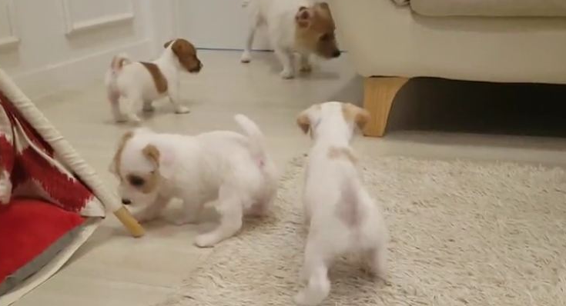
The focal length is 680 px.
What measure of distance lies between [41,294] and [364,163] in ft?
2.67

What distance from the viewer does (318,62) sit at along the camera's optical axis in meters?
3.01

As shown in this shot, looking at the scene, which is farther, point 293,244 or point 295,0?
point 295,0

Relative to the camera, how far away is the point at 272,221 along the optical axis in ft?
4.34

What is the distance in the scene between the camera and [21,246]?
1130 mm

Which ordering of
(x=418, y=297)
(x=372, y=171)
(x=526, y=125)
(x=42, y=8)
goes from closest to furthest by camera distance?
(x=418, y=297) < (x=372, y=171) < (x=526, y=125) < (x=42, y=8)

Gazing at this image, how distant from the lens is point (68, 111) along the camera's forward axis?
2.25 meters

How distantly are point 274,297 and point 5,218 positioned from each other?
51 cm

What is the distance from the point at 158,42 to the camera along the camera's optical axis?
321 cm

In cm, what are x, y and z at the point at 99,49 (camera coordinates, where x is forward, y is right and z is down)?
(277, -75, -43)

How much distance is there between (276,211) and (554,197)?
0.57m

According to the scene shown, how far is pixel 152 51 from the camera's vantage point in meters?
3.18

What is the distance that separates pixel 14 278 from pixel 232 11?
7.79ft

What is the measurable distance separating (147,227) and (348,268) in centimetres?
43

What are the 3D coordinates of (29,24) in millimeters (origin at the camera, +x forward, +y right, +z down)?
(2358, -887, -449)

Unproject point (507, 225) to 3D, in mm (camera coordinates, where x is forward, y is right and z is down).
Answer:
(1253, 415, 135)

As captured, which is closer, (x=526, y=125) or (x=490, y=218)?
(x=490, y=218)

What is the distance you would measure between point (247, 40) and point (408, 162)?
1.64 meters

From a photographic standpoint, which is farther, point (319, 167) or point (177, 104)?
point (177, 104)

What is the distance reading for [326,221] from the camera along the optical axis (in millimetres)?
966

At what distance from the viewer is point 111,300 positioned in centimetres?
106

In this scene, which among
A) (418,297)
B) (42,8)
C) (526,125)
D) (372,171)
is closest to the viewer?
(418,297)

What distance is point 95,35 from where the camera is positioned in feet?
9.00
